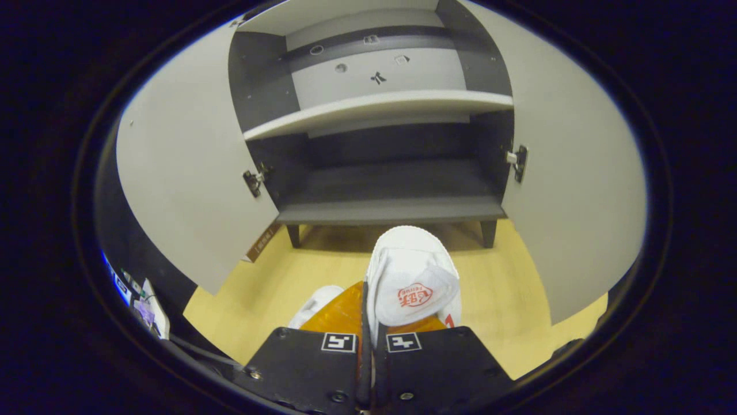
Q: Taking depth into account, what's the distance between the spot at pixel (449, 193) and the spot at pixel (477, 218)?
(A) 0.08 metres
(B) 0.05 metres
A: A
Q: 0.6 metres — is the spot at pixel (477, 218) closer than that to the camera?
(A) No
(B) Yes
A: B
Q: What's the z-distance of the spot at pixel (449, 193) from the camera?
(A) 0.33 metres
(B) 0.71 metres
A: A
